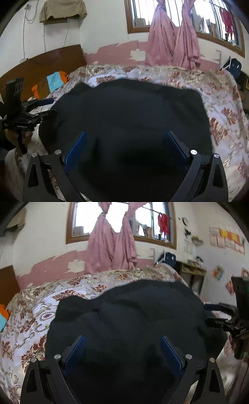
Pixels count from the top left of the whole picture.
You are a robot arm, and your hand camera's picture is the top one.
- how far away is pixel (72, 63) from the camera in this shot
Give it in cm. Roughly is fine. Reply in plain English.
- The range from the camera to pixel (72, 63) is 122 cm.
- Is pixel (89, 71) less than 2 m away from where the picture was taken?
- yep
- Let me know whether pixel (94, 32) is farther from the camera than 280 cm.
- nope
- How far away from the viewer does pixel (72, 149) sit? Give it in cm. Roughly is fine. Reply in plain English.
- The range from the camera to pixel (72, 149) is 7 cm.
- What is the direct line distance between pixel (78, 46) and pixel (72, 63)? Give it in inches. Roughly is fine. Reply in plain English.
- A string stretched from pixel (78, 46) to pixel (72, 63) would measure 13 in.
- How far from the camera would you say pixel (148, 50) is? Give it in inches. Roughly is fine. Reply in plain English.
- The camera is separated from pixel (148, 50) by 40 in.
